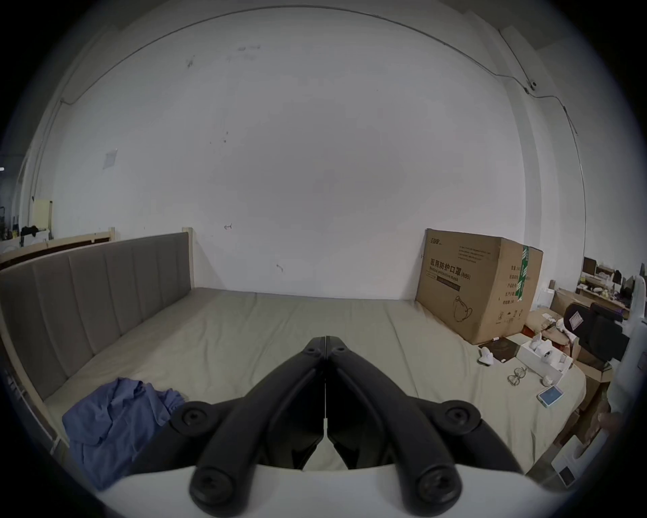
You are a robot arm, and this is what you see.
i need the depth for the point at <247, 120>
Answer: 93.1 centimetres
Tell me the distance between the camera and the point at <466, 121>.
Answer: 101.9 centimetres
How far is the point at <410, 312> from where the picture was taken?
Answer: 99.7 centimetres
